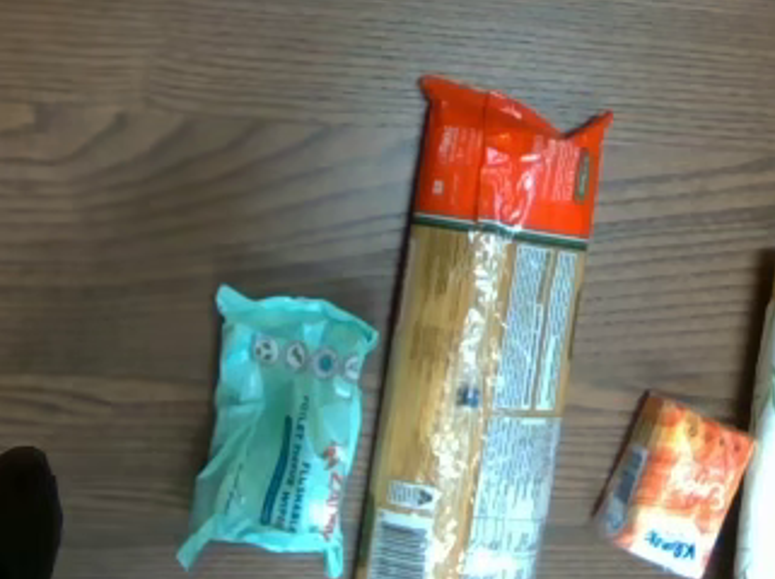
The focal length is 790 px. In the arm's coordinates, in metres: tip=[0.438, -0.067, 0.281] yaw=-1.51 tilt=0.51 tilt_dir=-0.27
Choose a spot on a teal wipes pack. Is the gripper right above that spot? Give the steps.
Teal wipes pack: pixel (295, 343)
Going straight down, the gripper lands at: (353, 297)
Gap right in the image ≈ -0.026 m
Gap up in the image ≈ -0.018 m
Image right, in the arm's axes = (cos(yaw), sin(yaw)) = (cos(-1.51), sin(-1.51)) = (0.061, -0.998)
Image up, in the arm's axes = (-sin(yaw), cos(yaw)) = (0.998, 0.061)
Move = gap right × image right + gap up × image up = -0.026 × (0.061, -0.998) + (-0.018) × (0.998, 0.061) = (-0.020, 0.025) m
Target = tip + move = (0.438, -0.067) + (-0.020, 0.025) = (0.418, -0.042) m
Distance to move = √((-0.020)² + 0.025²) = 0.032 m
Lined up (within 0.02 m)? 0.032 ≥ 0.02, so no
